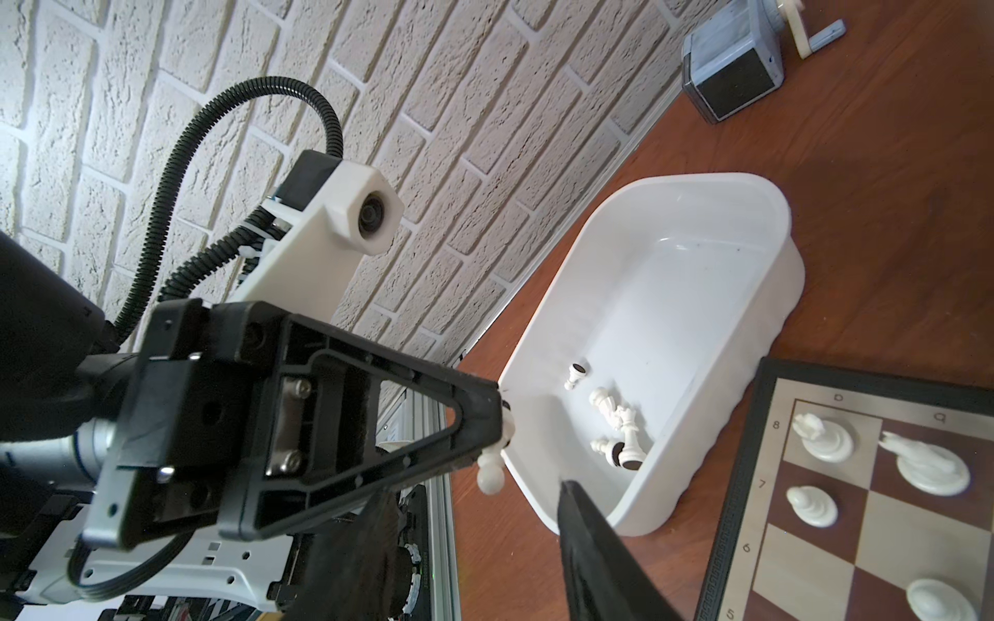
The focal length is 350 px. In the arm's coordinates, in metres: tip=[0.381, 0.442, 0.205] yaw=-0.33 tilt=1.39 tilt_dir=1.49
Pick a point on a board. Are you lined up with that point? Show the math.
Board: pixel (785, 570)
Where the gripper would land if lowered straight down: (760, 580)
Error right in the picture ≈ 0.012 m
Error up in the picture ≈ 0.002 m
Picture right, in the arm's axes = (cos(yaw), sin(yaw)) = (cos(-0.33), sin(-0.33)) = (0.946, -0.324)
Picture up, in the arm's axes = (-sin(yaw), cos(yaw)) = (0.324, 0.946)
Move = error right × picture right + error up × picture up = 0.012 × (0.946, -0.324) + 0.002 × (0.324, 0.946) = (0.012, -0.002) m
New position = tip + move = (0.381, 0.442) + (0.012, -0.002) = (0.393, 0.440) m
Length of the move = √(0.012² + (-0.002)²) = 0.012 m
Lined up (within 0.02 m)? 0.012 < 0.02, so yes
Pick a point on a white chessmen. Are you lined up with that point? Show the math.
White chessmen: pixel (826, 441)
Where the gripper would land if lowered straight down: (760, 580)
Error right in the picture ≈ 0.058 m
Error up in the picture ≈ 0.042 m
Picture right, in the arm's axes = (cos(yaw), sin(yaw)) = (cos(-0.33), sin(-0.33)) = (0.946, -0.324)
Picture up, in the arm's axes = (-sin(yaw), cos(yaw)) = (0.324, 0.946)
Move = error right × picture right + error up × picture up = 0.058 × (0.946, -0.324) + 0.042 × (0.324, 0.946) = (0.068, 0.021) m
New position = tip + move = (0.381, 0.442) + (0.068, 0.021) = (0.449, 0.463) m
Length of the move = √(0.068² + 0.021²) = 0.071 m
Lined up (within 0.02 m)? 0.071 ≥ 0.02, so no
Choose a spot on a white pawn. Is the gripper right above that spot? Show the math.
White pawn: pixel (813, 503)
Where the gripper would land if lowered straight down: (760, 580)
Error right in the picture ≈ 0.039 m
Error up in the picture ≈ 0.022 m
Picture right, in the arm's axes = (cos(yaw), sin(yaw)) = (cos(-0.33), sin(-0.33)) = (0.946, -0.324)
Picture up, in the arm's axes = (-sin(yaw), cos(yaw)) = (0.324, 0.946)
Move = error right × picture right + error up × picture up = 0.039 × (0.946, -0.324) + 0.022 × (0.324, 0.946) = (0.044, 0.008) m
New position = tip + move = (0.381, 0.442) + (0.044, 0.008) = (0.425, 0.450) m
Length of the move = √(0.044² + 0.008²) = 0.045 m
Lined up (within 0.02 m)? 0.045 ≥ 0.02, so no
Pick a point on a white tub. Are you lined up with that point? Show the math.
White tub: pixel (674, 292)
Where the gripper would land if lowered straight down: (760, 580)
Error right in the picture ≈ 0.027 m (as if seen from straight overhead; perspective puts the point's pixel left of the landing spot)
Error up in the picture ≈ 0.183 m
Picture right, in the arm's axes = (cos(yaw), sin(yaw)) = (cos(-0.33), sin(-0.33)) = (0.946, -0.324)
Picture up, in the arm's axes = (-sin(yaw), cos(yaw)) = (0.324, 0.946)
Move = error right × picture right + error up × picture up = 0.027 × (0.946, -0.324) + 0.183 × (0.324, 0.946) = (0.085, 0.164) m
New position = tip + move = (0.381, 0.442) + (0.085, 0.164) = (0.466, 0.606) m
Length of the move = √(0.085² + 0.164²) = 0.185 m
Lined up (within 0.02 m)? 0.185 ≥ 0.02, so no
